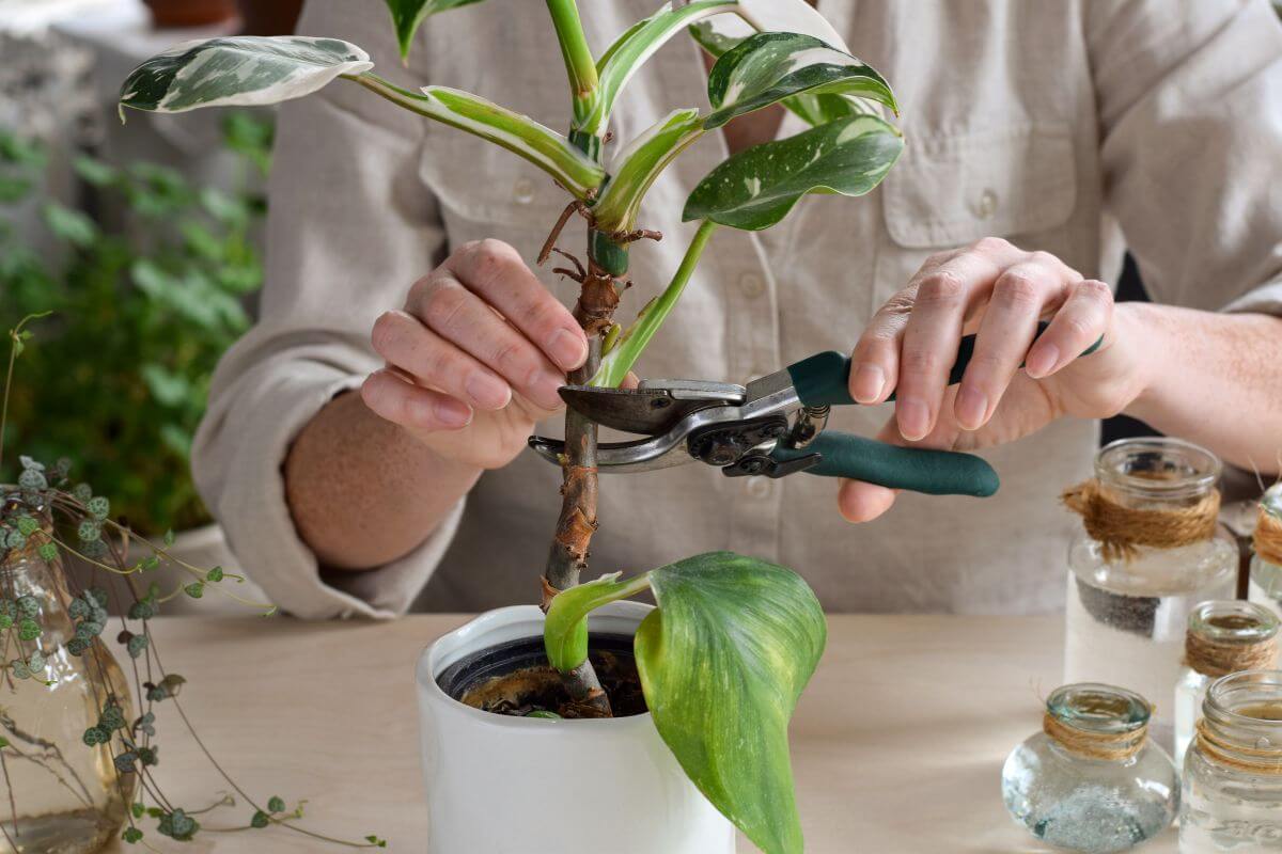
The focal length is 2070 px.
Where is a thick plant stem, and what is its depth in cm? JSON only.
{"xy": [582, 479], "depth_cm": 65.2}
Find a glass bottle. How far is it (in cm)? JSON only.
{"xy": [1143, 582], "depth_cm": 80.0}
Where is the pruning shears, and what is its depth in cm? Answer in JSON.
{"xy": [768, 430], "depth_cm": 68.2}
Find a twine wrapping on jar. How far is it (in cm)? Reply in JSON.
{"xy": [1140, 522], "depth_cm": 78.6}
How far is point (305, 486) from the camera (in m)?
0.95
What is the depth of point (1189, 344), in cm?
89.2
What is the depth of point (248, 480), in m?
0.96
